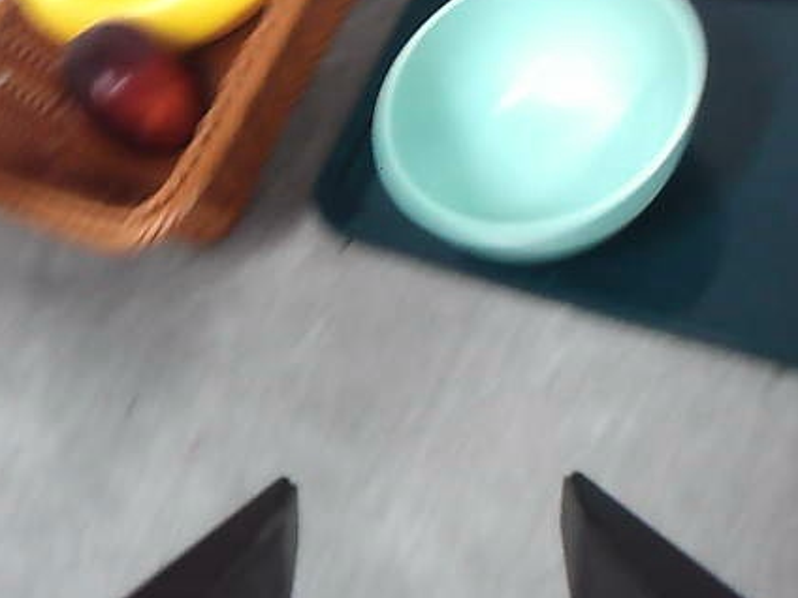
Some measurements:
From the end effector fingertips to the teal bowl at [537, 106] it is 27.1 cm.
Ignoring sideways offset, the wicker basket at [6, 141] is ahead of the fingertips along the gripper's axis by 35.2 cm.
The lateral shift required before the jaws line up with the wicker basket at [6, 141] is 22.4 cm to the left.
